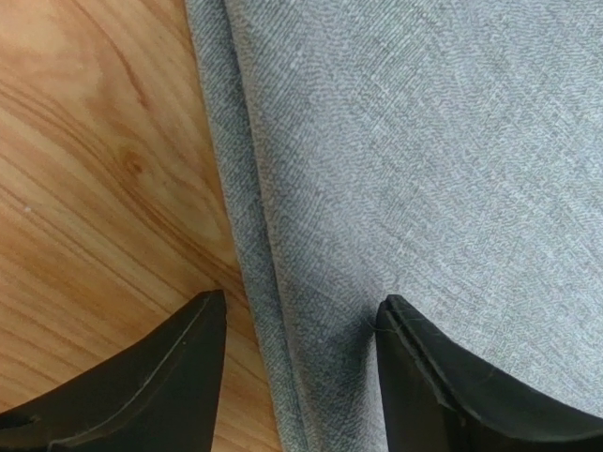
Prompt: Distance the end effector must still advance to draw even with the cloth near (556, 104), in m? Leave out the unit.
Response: 0.068

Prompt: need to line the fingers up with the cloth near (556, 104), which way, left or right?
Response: right

